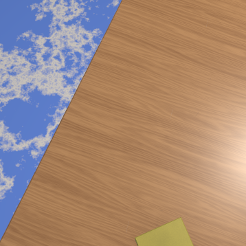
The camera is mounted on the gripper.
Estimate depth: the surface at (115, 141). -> 46.8 cm
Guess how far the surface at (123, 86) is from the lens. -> 49.6 cm
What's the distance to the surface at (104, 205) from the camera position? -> 44.1 cm
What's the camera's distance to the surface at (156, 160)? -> 45.7 cm
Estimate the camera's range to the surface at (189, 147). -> 46.1 cm
